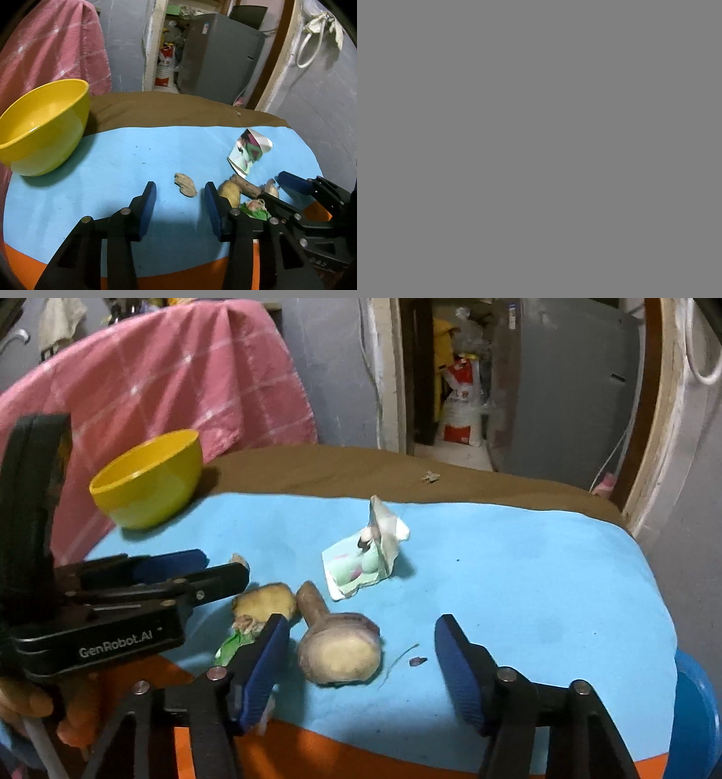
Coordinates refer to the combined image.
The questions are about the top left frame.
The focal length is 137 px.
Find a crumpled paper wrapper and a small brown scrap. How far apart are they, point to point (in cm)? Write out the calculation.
Crumpled paper wrapper: at (249, 153), depth ≈ 16.4 cm
Small brown scrap: at (185, 187), depth ≈ 12.2 cm
Gap in the image plane ≈ 9.1 cm
Depth gap = 16.4 - 12.2 = 4.2 cm
Distance = √(gap in the image plane² + depth gap²) = √(9.1² + 4.2²) = 10.0 cm
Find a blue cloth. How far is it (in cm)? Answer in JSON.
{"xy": [116, 169], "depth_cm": 12.0}
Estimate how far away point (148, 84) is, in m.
0.546
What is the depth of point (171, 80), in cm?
138.5
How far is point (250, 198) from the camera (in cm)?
12.9
